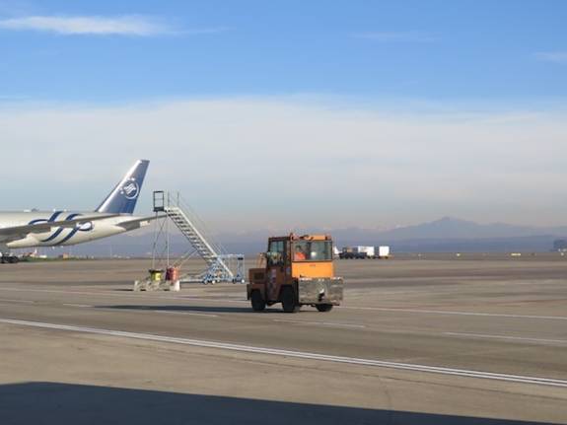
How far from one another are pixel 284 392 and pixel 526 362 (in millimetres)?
5712

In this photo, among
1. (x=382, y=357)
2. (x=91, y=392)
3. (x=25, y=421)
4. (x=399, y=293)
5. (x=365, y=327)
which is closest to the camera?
(x=25, y=421)

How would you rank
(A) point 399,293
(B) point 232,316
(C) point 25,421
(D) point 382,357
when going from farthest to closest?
(A) point 399,293 → (B) point 232,316 → (D) point 382,357 → (C) point 25,421

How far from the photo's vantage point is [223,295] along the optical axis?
1686 inches

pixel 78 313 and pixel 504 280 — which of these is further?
pixel 504 280

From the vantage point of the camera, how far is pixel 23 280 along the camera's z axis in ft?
200

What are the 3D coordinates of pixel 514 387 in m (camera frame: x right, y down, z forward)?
(3.51, 2.65, 13.73)

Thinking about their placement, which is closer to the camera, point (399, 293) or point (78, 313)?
point (78, 313)

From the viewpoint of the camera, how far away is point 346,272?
71.1m

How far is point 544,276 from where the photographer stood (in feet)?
193

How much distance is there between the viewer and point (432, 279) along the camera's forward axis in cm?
5620

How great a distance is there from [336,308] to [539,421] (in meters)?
21.6

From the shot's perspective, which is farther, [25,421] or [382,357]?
[382,357]

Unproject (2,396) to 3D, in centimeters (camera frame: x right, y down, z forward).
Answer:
(-411, 270, 1322)

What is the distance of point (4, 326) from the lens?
25153mm

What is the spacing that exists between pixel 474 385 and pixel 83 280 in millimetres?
50472

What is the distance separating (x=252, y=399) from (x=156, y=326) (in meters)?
12.7

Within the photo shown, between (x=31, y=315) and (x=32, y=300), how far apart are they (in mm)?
9296

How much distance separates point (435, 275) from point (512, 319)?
35910mm

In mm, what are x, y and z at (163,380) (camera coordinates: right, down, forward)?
(-1952, 2720, 14659)

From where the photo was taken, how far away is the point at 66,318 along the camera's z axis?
28.0 metres

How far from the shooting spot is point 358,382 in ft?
46.7

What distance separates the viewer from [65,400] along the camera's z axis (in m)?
12.9
